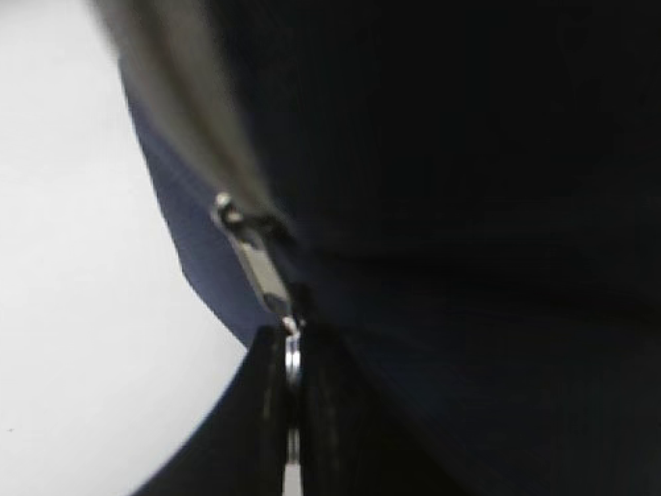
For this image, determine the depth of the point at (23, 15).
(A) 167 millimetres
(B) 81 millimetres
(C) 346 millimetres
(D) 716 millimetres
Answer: (C)
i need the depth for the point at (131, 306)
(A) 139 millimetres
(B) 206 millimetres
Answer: (B)
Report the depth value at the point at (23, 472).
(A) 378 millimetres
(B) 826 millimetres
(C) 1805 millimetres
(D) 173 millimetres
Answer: (D)
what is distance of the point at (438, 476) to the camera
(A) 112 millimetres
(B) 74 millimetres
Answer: (B)
